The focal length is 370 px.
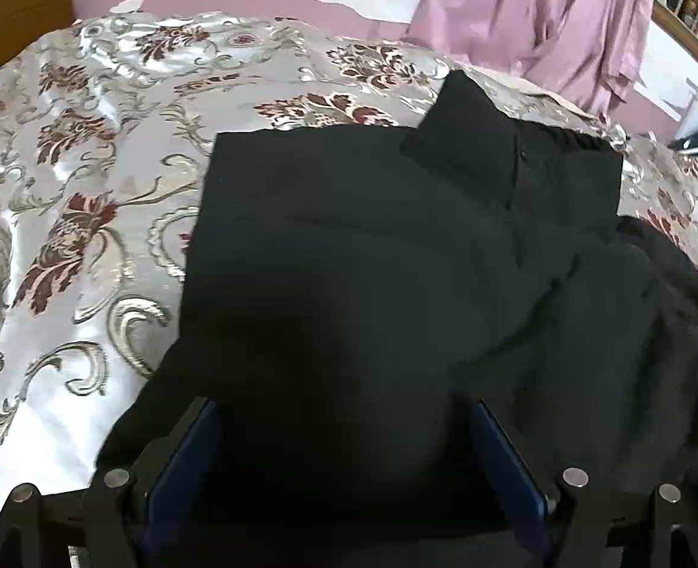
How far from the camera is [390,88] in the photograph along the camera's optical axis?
0.58m

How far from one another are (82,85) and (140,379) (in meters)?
0.70

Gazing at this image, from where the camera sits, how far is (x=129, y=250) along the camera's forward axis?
0.625 ft

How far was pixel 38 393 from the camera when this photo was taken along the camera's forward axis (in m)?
0.13

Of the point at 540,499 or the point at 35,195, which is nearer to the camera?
the point at 540,499

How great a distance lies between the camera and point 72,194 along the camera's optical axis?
0.967ft

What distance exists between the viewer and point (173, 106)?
1.058 feet

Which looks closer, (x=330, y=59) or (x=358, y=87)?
(x=358, y=87)

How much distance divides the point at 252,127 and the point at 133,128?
126 millimetres

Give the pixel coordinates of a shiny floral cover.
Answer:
(21, 247)

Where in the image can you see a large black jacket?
[382,247]

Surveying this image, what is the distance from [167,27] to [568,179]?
31.36 inches

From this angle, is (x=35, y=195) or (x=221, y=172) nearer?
(x=221, y=172)

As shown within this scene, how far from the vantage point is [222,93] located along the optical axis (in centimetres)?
34.9

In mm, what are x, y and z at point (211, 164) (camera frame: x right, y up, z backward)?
(-92, 81, -228)

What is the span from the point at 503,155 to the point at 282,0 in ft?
2.81

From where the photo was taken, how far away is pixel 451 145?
0.923 feet

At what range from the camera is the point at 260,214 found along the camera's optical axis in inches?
7.73

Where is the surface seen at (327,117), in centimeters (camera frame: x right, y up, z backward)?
(-2.1, 16.9, -34.9)
